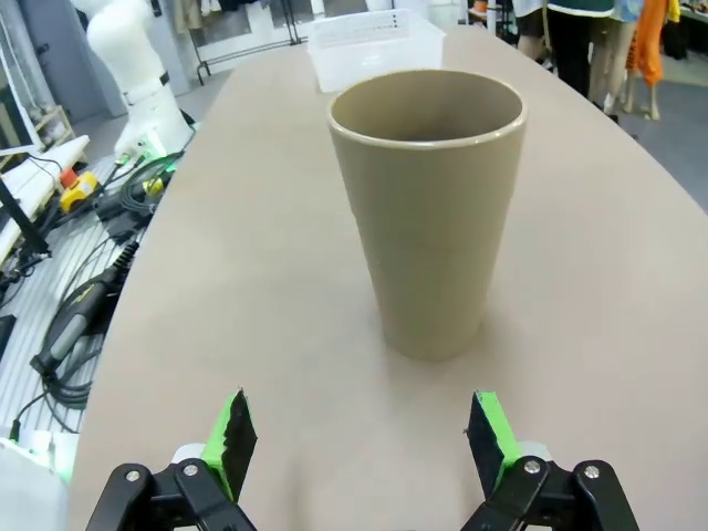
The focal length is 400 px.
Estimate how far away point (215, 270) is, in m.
0.34
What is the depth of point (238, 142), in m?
0.51
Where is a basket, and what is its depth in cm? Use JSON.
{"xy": [360, 47], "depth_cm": 52.4}
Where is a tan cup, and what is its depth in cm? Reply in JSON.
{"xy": [414, 160], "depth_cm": 13.9}
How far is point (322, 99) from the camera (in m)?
0.56
